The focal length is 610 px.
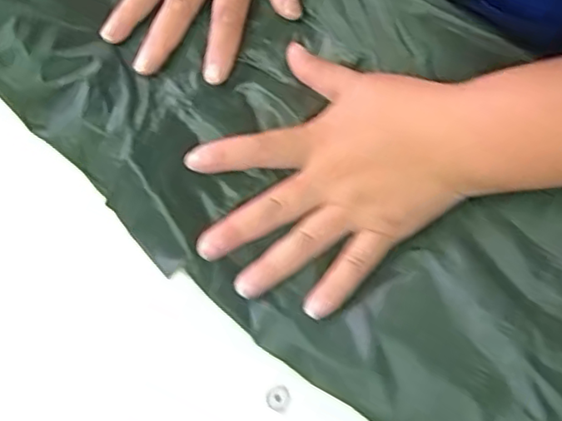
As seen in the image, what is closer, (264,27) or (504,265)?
(504,265)

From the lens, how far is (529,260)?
335 mm

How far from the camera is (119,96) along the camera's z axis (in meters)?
0.35

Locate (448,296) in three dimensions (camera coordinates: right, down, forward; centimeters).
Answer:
(9.0, 4.5, 34.2)

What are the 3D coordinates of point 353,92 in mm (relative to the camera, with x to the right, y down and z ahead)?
(42, -70, 352)

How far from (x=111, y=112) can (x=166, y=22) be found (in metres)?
0.07

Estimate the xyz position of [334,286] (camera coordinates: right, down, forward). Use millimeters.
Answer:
(29, 41, 343)

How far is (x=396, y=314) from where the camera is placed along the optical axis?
0.36m

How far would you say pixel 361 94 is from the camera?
35.0cm

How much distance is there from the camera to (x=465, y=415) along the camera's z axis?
1.018ft

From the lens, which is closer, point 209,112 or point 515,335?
point 515,335

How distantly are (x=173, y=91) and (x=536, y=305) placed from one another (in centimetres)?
23.5

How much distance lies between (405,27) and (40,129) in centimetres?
22.9

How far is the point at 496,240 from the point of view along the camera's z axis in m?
0.34

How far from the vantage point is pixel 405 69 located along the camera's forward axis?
0.36 metres

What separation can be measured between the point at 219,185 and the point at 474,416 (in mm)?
177

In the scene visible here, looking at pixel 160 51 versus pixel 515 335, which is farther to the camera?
pixel 160 51

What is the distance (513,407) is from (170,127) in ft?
0.76

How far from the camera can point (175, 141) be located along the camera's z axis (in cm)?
35.3

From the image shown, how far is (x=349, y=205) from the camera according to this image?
342mm

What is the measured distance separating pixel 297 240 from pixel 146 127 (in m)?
0.11
